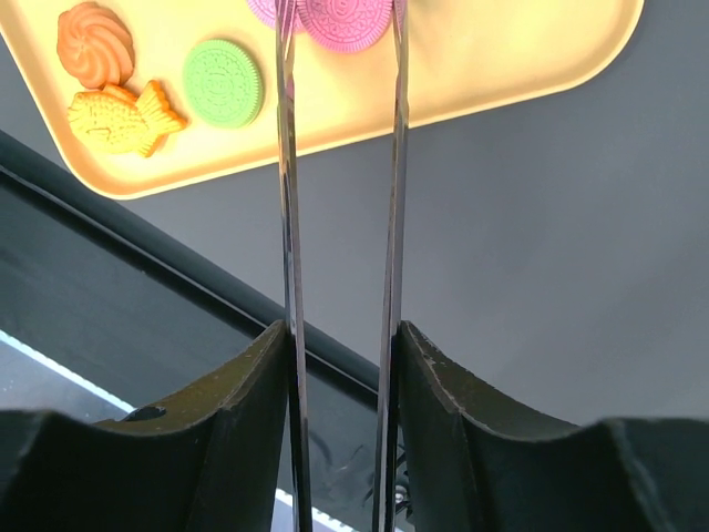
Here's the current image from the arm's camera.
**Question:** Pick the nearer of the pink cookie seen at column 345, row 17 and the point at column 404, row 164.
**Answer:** The pink cookie seen at column 345, row 17.

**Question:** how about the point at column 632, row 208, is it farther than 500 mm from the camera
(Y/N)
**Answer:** N.

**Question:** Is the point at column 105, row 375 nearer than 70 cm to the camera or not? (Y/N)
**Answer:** Y.

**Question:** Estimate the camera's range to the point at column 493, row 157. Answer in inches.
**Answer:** About 8.9 in.

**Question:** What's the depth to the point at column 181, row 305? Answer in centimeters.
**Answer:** About 30.0 cm.

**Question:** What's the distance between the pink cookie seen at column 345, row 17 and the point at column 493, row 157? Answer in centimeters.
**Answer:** About 10.0 cm.

